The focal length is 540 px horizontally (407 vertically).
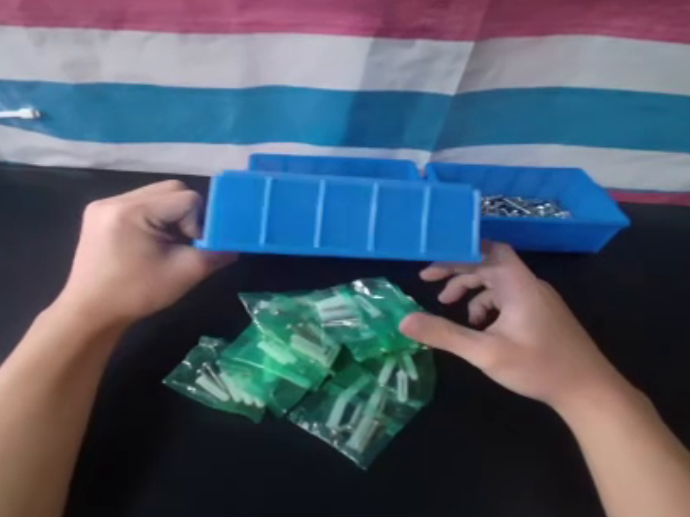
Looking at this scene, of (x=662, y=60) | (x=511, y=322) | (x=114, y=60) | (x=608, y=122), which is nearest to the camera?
(x=511, y=322)

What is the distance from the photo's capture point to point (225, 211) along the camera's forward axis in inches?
10.24

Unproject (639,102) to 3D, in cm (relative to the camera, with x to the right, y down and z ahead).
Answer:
(25.4, -18.2, 48.1)

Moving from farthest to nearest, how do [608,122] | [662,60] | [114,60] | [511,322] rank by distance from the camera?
[608,122] > [662,60] > [114,60] > [511,322]

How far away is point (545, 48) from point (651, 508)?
1.308 feet

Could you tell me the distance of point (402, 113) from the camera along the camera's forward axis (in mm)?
460

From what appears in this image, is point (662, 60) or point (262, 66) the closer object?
point (262, 66)

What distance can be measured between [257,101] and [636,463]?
0.396 metres

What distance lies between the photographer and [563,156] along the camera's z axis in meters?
0.556

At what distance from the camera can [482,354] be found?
0.296 meters

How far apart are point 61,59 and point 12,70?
42mm

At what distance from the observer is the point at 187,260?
0.281 metres

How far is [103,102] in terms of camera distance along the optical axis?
409 millimetres

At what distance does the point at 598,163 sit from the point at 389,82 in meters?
0.269

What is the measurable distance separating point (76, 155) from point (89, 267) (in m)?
0.275

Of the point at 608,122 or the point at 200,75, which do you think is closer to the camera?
the point at 200,75

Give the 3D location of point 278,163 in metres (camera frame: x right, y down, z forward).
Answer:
(-0.061, -0.113, 0.475)

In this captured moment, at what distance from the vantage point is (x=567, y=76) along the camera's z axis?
0.450 meters

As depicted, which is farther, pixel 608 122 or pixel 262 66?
pixel 608 122

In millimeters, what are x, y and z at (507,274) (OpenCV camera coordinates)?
(89, 11, 316)

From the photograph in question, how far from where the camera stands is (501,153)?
54.3 cm

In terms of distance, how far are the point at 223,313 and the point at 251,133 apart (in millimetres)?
208

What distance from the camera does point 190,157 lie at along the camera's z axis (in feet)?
1.536
